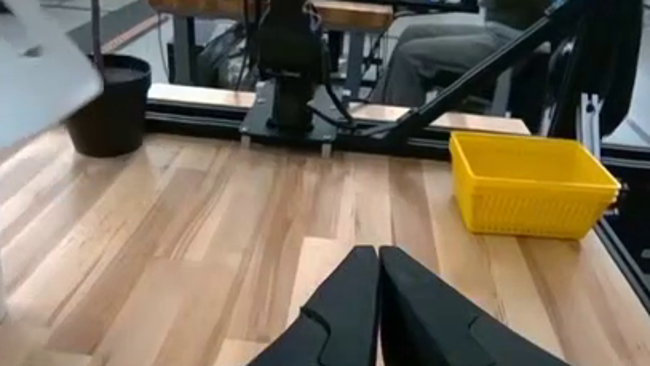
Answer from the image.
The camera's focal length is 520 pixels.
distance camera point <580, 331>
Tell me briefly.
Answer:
Depth: 17.5 in.
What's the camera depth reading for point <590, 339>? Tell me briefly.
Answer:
It's roughly 17.2 in from the lens.
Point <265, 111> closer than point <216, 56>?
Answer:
Yes
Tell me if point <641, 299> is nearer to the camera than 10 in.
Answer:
No
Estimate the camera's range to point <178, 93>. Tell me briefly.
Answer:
Maybe 33.2 in.
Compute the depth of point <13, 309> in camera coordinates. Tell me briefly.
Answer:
Roughly 16.6 in.
